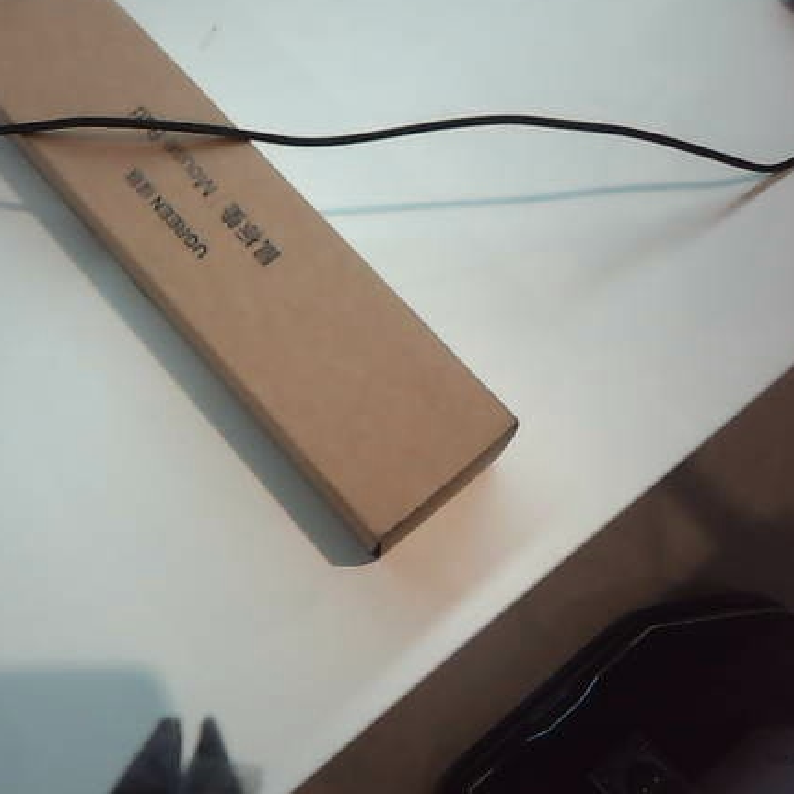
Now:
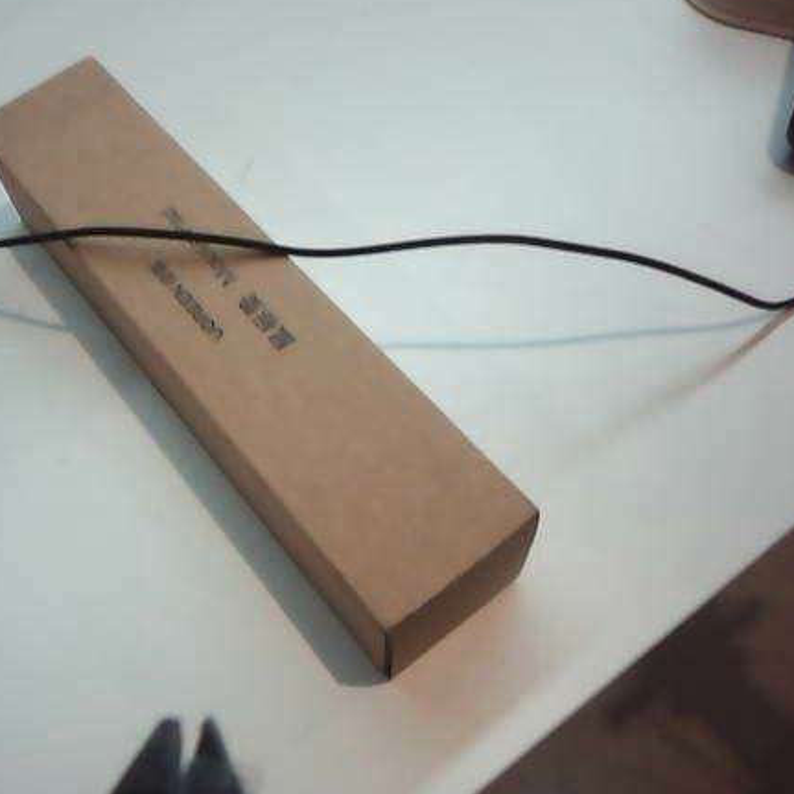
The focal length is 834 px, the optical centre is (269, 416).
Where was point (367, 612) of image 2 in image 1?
[360, 522]
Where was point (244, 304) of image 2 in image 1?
[226, 217]
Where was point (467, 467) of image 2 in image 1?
[449, 380]
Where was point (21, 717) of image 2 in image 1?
[47, 609]
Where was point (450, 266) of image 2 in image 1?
[430, 138]
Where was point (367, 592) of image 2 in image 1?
[359, 504]
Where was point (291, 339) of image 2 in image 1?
[277, 254]
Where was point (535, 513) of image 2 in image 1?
[514, 422]
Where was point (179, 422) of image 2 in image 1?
[165, 321]
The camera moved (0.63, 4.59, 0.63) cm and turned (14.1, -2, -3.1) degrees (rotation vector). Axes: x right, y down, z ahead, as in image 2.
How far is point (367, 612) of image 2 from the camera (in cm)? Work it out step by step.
Match in image 1: (360, 522)
Lens distortion: small
Without the rotation = (360, 522) rotated by (-14.1, 2, 3.1) degrees = (385, 749)
Disparity in y = 749 - 612 = 137 px
Pixels from centre = 749 - 416 = 333 px
Depth = (focal length * move down - pixels from centre * move ahead) / disparity = (834 * 4.59 - 333 * 0.63) / 137 = (3828.06 - 209.79) / 137 = 3618.27 / 137 = 26.4 cm
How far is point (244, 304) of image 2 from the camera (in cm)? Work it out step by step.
Match in image 1: (226, 217)
Lens distortion: small
Without the rotation = (226, 217) rotated by (-14.1, 2, 3.1) degrees = (261, 425)
Disparity in y = 425 - 304 = 121 px
Pixels from centre = 425 - 416 = 9 px
Depth = (focal length * move down - pixels from centre * move ahead) / disparity = (834 * 4.59 - 9 * 0.63) / 121 = (3828.06 - 5.67) / 121 = 3822.39 / 121 = 31.6 cm
